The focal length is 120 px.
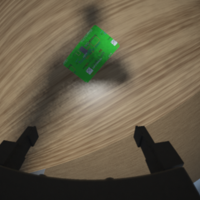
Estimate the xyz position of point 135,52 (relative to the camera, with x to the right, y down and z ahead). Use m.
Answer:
(0.062, -0.080, 0.192)

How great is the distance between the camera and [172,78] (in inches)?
8.39

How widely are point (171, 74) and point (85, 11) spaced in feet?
0.640

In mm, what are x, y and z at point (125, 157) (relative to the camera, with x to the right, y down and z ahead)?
(359, 794, 1549)

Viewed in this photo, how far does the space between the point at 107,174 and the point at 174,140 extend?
3.804ft

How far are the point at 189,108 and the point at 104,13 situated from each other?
66.71 inches

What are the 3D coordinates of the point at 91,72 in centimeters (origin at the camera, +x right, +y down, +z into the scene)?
(-1.5, -4.6, 20.0)

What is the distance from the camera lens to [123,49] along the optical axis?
18.9cm

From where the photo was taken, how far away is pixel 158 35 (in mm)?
181

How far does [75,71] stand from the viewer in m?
0.197

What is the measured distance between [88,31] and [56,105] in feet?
0.470

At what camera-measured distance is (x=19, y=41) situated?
168 millimetres

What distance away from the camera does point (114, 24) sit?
0.567 ft

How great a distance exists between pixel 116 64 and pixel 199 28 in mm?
216

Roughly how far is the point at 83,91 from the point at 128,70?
86mm

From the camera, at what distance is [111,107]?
0.746ft

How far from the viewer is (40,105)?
217mm

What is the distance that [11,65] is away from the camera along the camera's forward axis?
0.182 m
